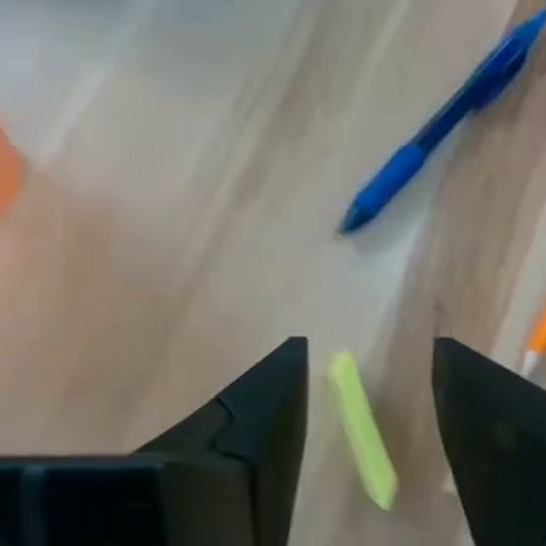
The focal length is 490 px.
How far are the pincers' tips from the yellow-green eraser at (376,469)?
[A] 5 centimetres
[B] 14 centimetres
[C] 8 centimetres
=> C
